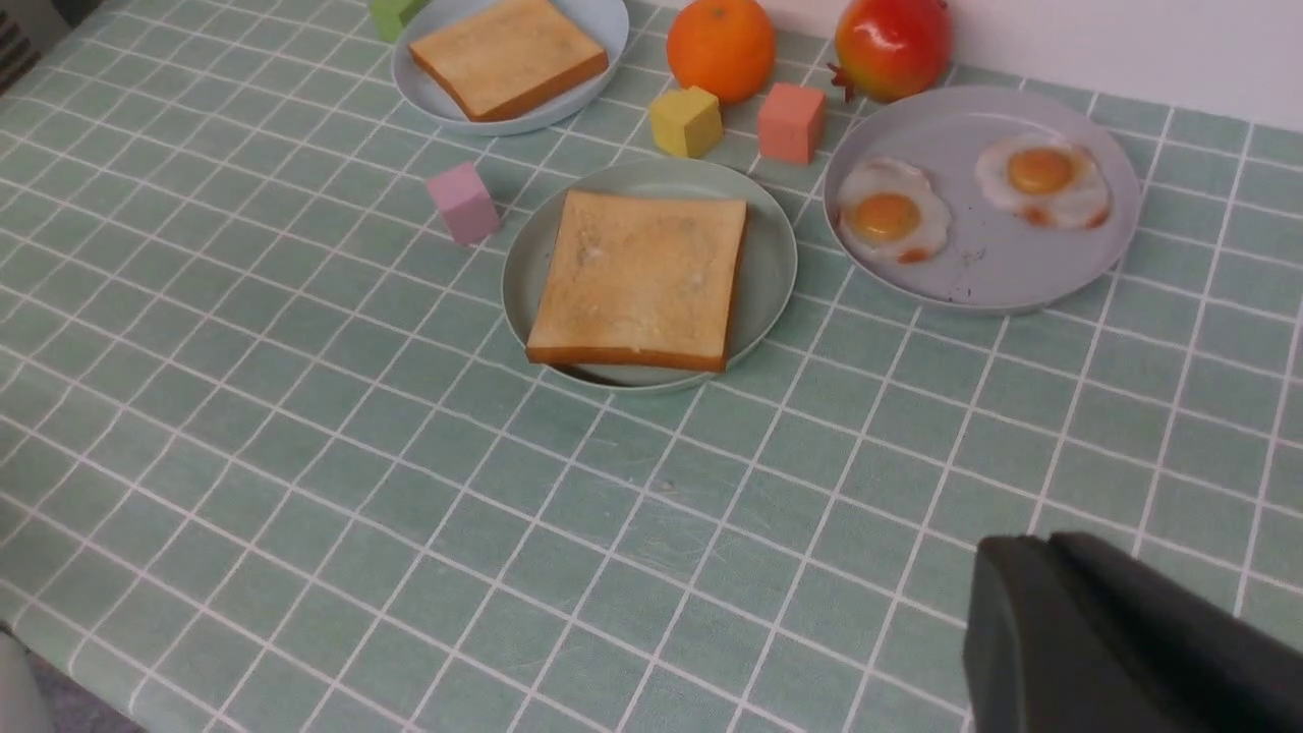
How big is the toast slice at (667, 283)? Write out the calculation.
Actual span ≈ 11.5 cm
Edge pixels: (548, 276), (735, 287)
Span in pixels = √((735 − 548)² + (287 − 276)²) = 187 px
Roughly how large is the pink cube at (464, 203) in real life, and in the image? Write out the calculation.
Actual span ≈ 4.9 cm
Edge pixels: (447, 171), (483, 238)
Span in pixels = √((483 − 447)² + (238 − 171)²) = 76 px
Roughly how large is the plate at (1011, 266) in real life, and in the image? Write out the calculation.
Actual span ≈ 19.0 cm
Edge pixels: (825, 173), (1137, 225)
Span in pixels = √((1137 − 825)² + (225 − 173)²) = 316 px
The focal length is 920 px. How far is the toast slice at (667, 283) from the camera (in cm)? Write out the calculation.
Distance from the camera = focal length × actual span / span in pixels = 920 × 11.5 / 187 = 56.6 cm
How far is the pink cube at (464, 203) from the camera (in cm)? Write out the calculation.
Distance from the camera = focal length × actual span / span in pixels = 920 × 4.9 / 76 = 59.3 cm
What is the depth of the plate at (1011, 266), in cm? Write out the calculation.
Distance from the camera = focal length × actual span / span in pixels = 920 × 19.0 / 316 = 55.3 cm
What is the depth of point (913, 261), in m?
0.57
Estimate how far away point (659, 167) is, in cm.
62.5
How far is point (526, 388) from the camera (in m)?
0.56
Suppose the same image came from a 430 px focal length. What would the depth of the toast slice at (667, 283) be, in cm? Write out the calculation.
Distance from the camera = focal length × actual span / span in pixels = 430 × 11.5 / 187 = 26.4 cm
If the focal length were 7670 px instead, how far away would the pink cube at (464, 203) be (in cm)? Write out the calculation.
Distance from the camera = focal length × actual span / span in pixels = 7670 × 4.9 / 76 = 494.5 cm
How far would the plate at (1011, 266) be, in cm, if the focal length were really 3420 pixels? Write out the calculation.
Distance from the camera = focal length × actual span / span in pixels = 3420 × 19.0 / 316 = 205.6 cm
